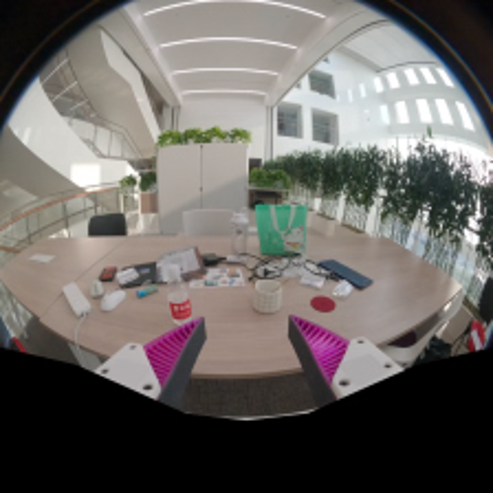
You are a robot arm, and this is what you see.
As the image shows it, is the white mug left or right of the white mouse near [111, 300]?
Right.
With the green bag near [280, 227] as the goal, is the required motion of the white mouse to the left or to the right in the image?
Right.
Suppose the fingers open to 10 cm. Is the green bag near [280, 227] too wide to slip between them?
Yep.
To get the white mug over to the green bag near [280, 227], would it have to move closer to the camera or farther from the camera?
Farther.
